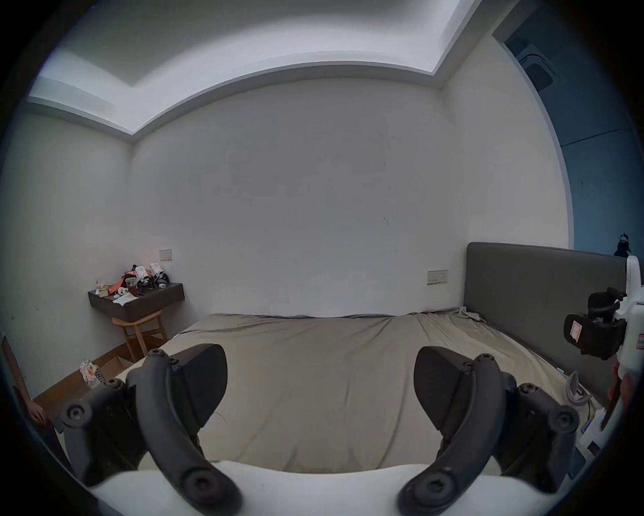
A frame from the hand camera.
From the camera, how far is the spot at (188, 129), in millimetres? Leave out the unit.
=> 1171
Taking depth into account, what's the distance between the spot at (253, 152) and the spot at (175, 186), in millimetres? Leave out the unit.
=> 770
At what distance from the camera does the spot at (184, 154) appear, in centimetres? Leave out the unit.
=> 120.0
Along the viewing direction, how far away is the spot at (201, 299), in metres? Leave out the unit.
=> 1.338
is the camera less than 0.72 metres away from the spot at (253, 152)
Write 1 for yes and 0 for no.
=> 0
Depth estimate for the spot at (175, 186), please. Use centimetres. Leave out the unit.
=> 123.6
